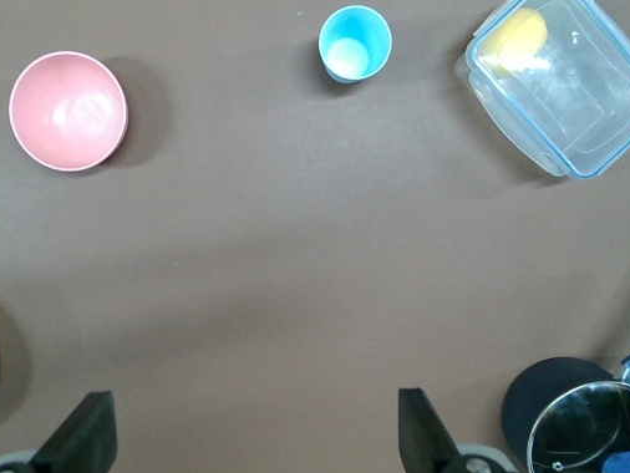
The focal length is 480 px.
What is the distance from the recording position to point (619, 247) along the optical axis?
0.625 meters

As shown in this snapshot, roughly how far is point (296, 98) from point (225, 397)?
395mm

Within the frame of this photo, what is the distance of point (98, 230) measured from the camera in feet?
1.975

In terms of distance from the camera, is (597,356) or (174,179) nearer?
(174,179)

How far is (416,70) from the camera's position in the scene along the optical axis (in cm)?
59.0

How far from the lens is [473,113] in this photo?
1.965 ft

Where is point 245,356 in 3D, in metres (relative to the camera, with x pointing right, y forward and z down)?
(-0.090, 0.626, 0.155)

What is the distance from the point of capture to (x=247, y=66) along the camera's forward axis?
1.912 feet

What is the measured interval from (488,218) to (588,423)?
285mm

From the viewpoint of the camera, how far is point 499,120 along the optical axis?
563mm

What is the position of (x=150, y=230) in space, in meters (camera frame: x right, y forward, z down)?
(-0.210, 0.604, -0.007)

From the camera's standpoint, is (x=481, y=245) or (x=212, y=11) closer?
(x=212, y=11)

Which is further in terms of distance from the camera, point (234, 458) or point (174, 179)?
point (234, 458)

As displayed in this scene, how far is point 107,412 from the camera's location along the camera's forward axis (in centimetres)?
14.4

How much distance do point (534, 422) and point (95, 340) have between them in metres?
0.546

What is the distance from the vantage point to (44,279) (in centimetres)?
60.8

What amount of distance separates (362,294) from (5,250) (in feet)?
1.526

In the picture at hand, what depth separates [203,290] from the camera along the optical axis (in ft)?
2.016

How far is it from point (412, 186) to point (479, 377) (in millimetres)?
265

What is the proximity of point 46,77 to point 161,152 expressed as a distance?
0.155m

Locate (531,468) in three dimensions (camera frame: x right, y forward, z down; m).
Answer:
(0.247, 0.569, 0.266)
